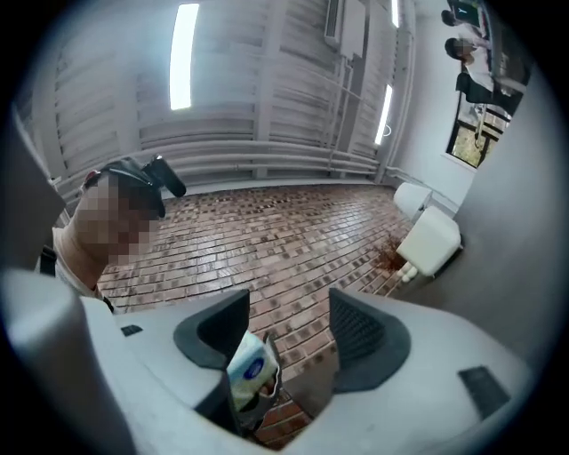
Query: Range to point (279, 165)? Use metres.
Result: The depth is 1.78m.
Query: Using depth, how far is point (356, 140) from point (252, 191)? Use metres.
Result: About 2.59m.
Query: Work out whether point (305, 179) or point (284, 316) is the more distant one.
Result: Point (305, 179) is further.
Query: what depth is point (252, 191) at
Use metres.
Result: Somewhere near 1.45m.
Query: I'm trying to figure out if point (356, 140) or point (408, 198) is closer to the camera. Which?
Result: Looks like point (408, 198).
Query: In the actual world, point (279, 165) is how far from point (408, 198)? Use metres.
Result: Best guess: 1.58m.
Query: What's the depth to point (216, 214)? Use metres.
Result: It's roughly 1.03m from the lens.
